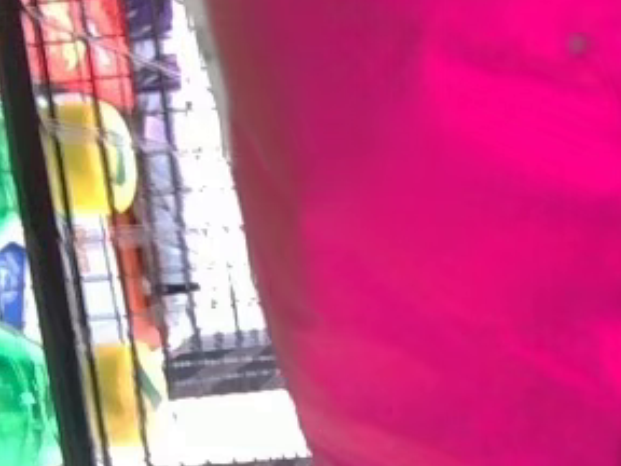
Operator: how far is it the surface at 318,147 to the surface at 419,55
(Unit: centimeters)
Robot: 0.9 centimeters.
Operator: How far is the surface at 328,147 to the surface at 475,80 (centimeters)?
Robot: 1.1 centimeters.
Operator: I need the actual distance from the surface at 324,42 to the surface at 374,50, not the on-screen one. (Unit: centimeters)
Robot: 0.4 centimeters.
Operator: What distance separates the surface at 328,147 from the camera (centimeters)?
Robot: 6.0 centimeters.
